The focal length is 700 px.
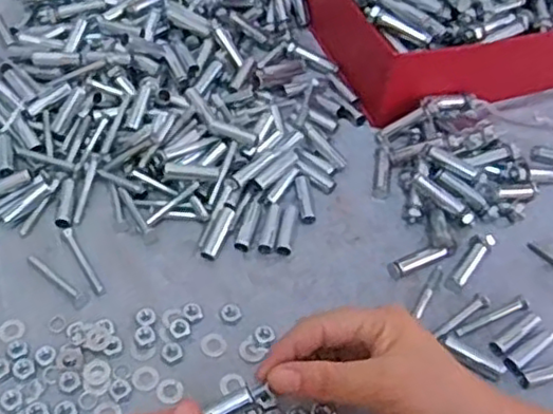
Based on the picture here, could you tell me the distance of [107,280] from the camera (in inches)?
18.49

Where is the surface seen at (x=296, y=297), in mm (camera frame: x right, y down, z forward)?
(13, 61, 472)

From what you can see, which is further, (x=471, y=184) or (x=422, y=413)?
(x=471, y=184)

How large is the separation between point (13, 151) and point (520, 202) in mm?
385

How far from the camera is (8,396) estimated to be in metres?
0.411

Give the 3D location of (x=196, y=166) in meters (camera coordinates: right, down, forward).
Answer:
(-0.058, -0.030, 0.507)

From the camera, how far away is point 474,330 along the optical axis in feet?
1.523

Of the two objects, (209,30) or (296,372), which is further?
(209,30)

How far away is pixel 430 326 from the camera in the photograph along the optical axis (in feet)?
1.539

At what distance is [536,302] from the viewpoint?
484mm

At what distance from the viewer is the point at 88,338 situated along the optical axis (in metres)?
0.438

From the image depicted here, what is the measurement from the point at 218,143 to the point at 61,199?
0.400 feet

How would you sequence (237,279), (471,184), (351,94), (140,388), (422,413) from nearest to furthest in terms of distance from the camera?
1. (422,413)
2. (140,388)
3. (237,279)
4. (471,184)
5. (351,94)

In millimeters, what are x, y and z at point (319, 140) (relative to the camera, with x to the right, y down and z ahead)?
(34, -52, 546)

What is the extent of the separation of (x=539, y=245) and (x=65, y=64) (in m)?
0.397

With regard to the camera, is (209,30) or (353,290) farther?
(209,30)

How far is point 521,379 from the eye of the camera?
441 millimetres

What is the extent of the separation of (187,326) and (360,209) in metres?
0.161

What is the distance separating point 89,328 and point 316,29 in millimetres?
362

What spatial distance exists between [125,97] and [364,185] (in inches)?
7.84

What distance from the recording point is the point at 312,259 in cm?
49.4

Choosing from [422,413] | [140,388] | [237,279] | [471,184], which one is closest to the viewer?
[422,413]

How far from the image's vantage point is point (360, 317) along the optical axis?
1.230ft
